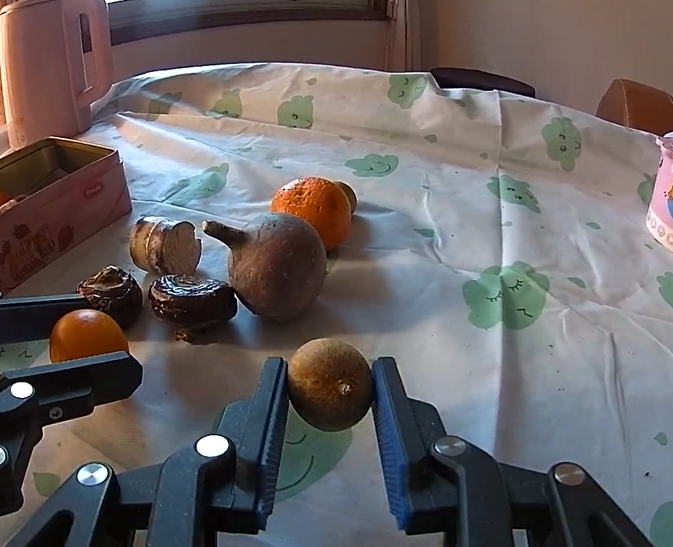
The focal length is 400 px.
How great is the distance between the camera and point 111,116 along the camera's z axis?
1.541ft

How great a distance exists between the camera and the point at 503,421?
14.1 cm

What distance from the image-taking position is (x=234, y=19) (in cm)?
132.7

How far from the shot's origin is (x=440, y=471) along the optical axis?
2.91 inches

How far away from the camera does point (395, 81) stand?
1.341 ft

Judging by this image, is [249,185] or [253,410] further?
[249,185]

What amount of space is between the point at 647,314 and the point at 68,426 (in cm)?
31.2

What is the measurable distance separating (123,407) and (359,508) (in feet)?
0.330

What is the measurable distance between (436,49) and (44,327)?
2709 mm

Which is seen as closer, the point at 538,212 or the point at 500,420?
the point at 500,420

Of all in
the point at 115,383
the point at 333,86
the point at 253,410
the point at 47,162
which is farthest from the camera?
the point at 333,86

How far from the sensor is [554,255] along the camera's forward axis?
9.28 inches

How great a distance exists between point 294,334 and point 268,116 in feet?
1.063

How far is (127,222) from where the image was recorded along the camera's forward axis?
0.259m

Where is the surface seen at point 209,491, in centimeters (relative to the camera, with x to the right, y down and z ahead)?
(-2.4, 4.3, 6.7)

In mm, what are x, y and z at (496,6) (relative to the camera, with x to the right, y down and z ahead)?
(978, -1597, 1889)

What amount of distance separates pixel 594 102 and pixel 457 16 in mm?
998

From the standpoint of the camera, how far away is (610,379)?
0.157 metres

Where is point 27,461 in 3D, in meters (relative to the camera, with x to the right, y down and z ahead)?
(-0.083, 0.052, 0.075)

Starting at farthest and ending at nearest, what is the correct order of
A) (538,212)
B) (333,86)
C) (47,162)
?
1. (333,86)
2. (47,162)
3. (538,212)

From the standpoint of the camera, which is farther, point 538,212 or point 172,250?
point 538,212

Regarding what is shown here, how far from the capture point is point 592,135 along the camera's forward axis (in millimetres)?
338

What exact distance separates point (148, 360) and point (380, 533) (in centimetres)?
12.1
